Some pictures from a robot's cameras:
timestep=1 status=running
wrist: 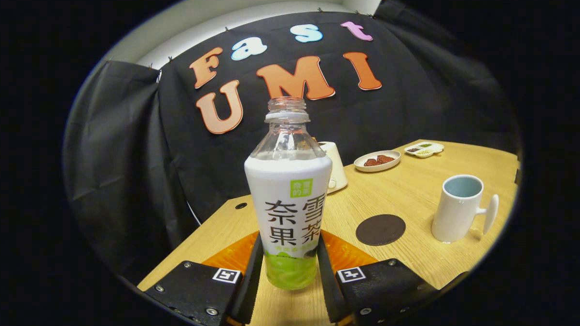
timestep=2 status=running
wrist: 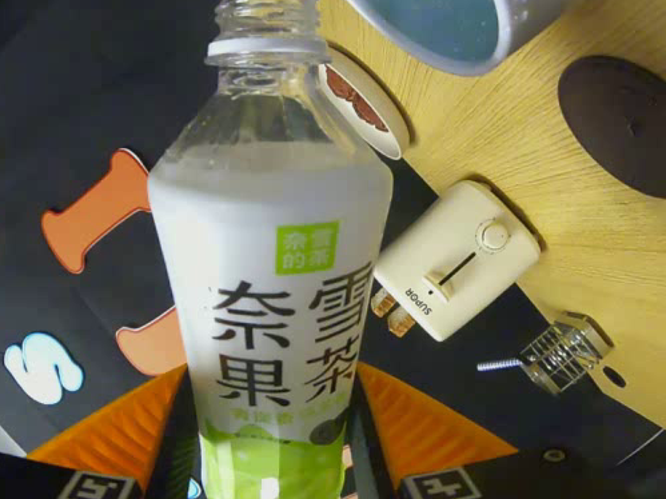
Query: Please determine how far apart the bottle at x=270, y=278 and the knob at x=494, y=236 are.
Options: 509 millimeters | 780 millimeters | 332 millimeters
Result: 332 millimeters
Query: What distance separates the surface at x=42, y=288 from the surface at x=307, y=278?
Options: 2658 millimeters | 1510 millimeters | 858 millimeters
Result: 858 millimeters
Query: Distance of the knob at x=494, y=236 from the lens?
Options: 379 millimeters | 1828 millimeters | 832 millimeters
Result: 379 millimeters
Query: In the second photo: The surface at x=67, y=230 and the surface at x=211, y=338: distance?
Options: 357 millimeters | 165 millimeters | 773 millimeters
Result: 773 millimeters
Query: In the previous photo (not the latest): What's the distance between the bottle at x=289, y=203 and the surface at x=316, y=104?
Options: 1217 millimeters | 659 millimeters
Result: 659 millimeters
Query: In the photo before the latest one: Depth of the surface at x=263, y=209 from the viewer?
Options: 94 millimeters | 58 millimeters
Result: 94 millimeters
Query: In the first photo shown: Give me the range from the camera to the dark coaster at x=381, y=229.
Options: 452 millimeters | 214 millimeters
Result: 214 millimeters
